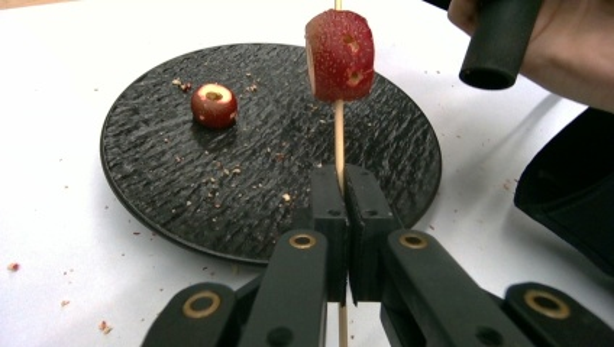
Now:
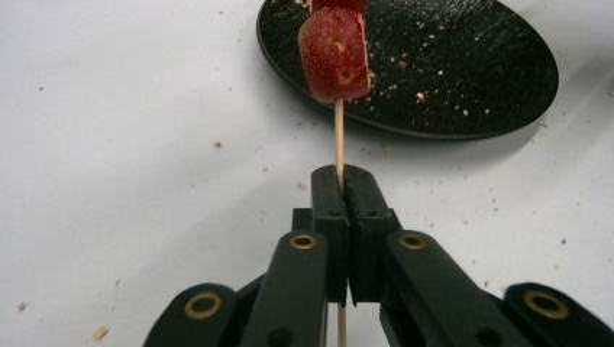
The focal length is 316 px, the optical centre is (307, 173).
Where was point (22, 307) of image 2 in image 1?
out of view
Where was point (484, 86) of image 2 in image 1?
hidden
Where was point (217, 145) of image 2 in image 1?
[16, 265]
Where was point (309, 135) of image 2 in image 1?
[144, 247]
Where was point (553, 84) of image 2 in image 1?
[434, 185]
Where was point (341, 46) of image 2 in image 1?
moved
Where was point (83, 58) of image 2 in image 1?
out of view
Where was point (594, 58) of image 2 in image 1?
[493, 145]
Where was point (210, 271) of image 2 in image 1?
out of view
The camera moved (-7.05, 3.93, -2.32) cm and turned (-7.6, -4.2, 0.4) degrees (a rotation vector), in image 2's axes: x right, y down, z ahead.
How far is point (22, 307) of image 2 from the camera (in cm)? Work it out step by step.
Match in image 1: out of view, so can't triangulate
Estimated depth ~ 12.5 cm
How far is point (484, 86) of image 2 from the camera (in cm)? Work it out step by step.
Match in image 1: hidden, so can't triangulate
Estimated depth ~ 21.0 cm
